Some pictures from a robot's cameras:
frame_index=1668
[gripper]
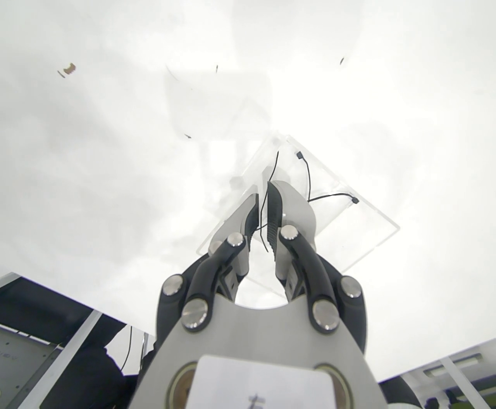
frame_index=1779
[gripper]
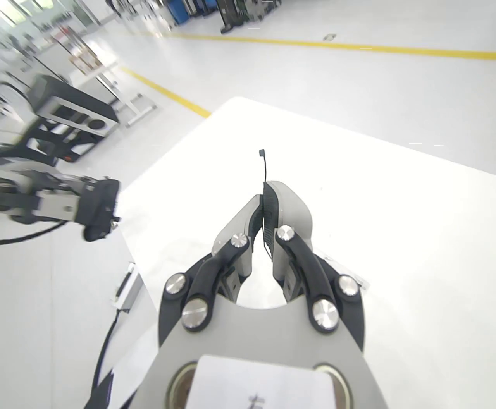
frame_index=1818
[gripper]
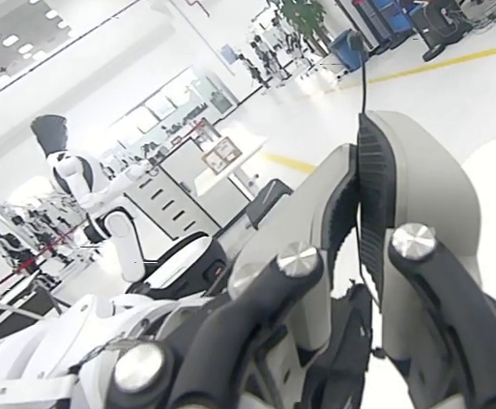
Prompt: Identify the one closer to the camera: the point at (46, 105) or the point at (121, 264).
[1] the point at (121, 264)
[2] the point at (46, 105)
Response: 1

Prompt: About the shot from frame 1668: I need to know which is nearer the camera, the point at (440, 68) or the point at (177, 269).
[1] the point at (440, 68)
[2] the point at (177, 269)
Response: 1

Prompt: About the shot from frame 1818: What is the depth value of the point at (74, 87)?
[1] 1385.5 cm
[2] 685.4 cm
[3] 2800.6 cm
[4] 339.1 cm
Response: 2

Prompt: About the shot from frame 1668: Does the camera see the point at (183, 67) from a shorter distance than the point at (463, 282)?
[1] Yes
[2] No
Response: 1

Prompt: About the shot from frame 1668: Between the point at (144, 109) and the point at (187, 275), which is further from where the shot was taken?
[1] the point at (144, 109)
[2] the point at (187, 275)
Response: 1

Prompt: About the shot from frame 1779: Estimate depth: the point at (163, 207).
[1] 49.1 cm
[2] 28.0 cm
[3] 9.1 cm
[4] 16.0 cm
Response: 1

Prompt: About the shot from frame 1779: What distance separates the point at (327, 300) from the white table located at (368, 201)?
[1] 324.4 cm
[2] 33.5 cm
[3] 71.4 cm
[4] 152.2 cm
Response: 2

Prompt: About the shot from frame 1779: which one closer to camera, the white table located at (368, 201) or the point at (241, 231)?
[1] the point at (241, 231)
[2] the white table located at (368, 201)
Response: 1

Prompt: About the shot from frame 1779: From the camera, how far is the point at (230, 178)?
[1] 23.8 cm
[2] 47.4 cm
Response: 2

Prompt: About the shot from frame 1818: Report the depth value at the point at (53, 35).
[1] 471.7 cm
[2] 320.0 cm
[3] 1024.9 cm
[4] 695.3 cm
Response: 4

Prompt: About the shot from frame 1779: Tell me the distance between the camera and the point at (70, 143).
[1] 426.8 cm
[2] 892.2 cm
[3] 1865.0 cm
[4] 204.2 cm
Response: 4

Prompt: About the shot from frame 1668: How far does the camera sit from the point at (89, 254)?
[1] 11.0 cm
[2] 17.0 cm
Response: 2

